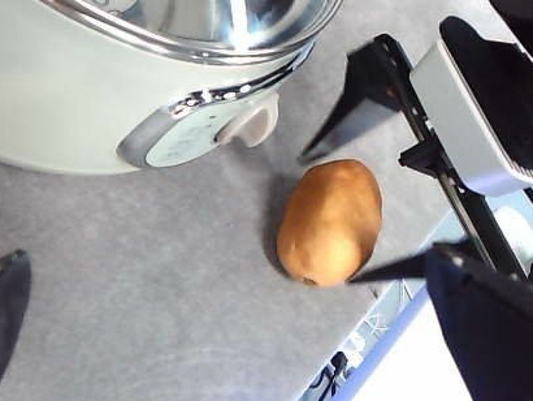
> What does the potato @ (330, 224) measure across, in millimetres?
60 millimetres.
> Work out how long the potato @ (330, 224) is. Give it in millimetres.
85 millimetres.
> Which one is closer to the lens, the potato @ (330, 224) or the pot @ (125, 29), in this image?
The pot.
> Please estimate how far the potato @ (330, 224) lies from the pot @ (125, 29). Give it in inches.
8.1 inches.
